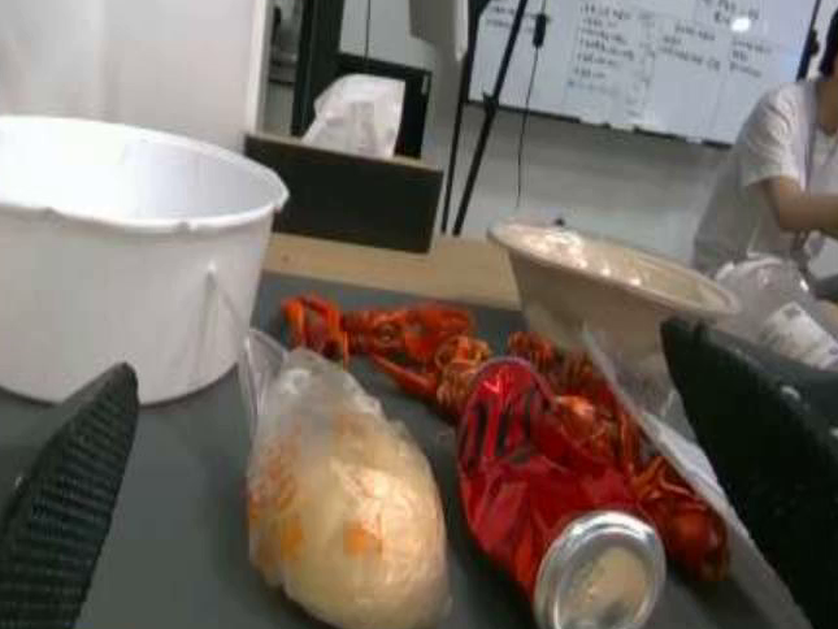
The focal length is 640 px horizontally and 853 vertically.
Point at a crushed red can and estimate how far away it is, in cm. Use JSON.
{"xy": [552, 512], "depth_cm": 27.5}
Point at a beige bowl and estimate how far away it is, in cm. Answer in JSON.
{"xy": [613, 289], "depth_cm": 48.8}
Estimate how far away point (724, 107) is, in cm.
242.8
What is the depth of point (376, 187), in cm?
71.1
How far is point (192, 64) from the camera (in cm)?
71.2
